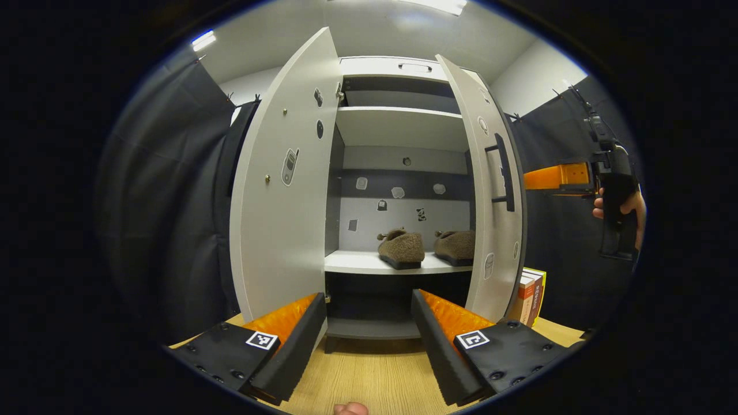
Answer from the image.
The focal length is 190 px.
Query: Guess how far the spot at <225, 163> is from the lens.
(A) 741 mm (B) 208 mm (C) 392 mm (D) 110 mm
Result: A
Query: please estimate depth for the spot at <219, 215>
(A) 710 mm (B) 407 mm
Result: A
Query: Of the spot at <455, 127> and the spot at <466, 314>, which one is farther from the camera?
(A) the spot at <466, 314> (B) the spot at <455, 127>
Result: B
